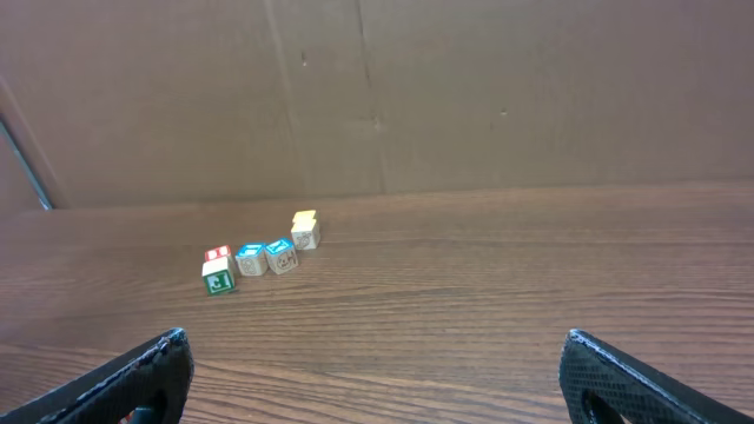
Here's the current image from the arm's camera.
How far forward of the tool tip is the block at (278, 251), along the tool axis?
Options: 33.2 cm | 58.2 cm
33.2 cm

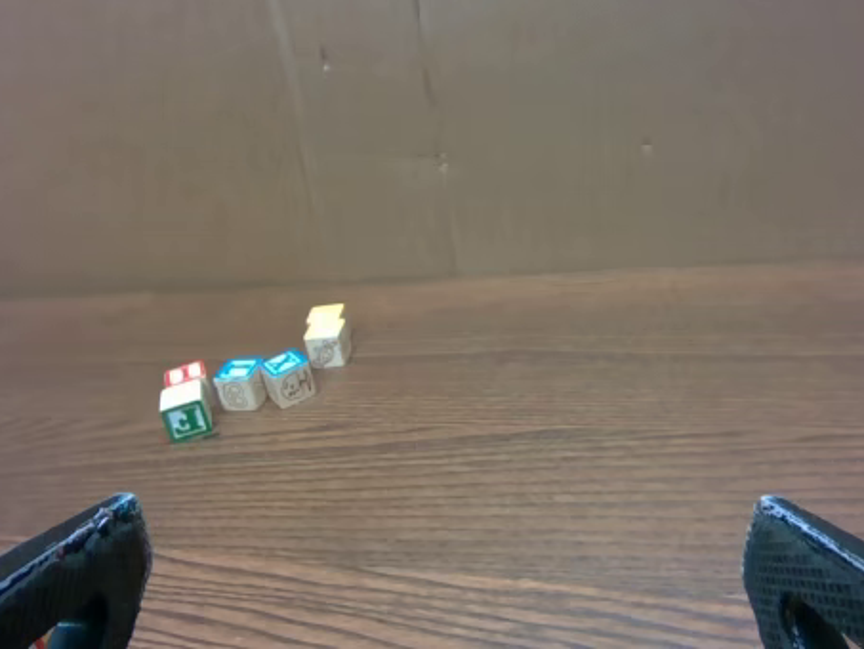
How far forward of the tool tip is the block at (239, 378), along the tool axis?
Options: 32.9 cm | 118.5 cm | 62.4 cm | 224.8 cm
32.9 cm

